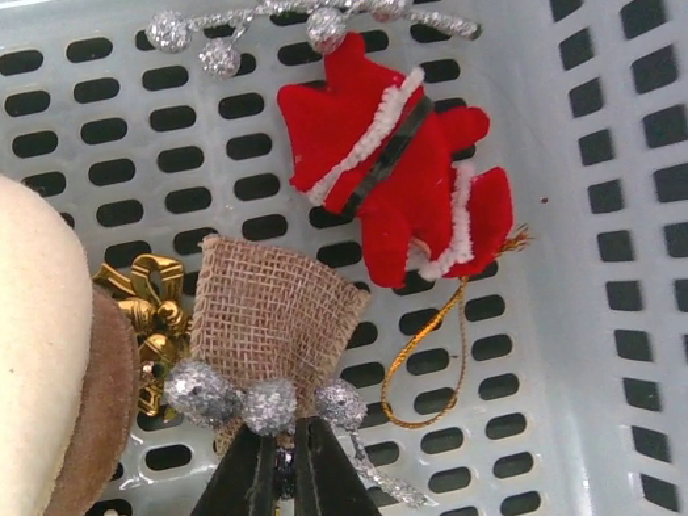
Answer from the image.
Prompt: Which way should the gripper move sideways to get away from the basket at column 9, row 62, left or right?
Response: right

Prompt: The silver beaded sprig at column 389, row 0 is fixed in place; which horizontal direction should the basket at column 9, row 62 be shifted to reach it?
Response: right

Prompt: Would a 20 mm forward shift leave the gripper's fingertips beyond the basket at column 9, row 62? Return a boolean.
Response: false

